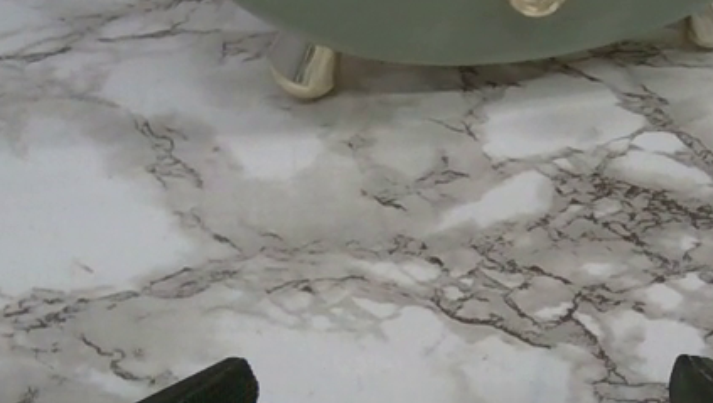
Question: I want to know how far the point at (637, 203) is from the point at (577, 274). [centimetres]
Answer: approx 3.5 centimetres

Question: Give the 3D distance separating the point at (86, 322) and the point at (452, 378). [centimetres]
Answer: I'd say 11.3 centimetres.

Question: In this picture, how far from the camera is the point at (211, 317)? [centimetres]
Answer: About 23.1 centimetres.

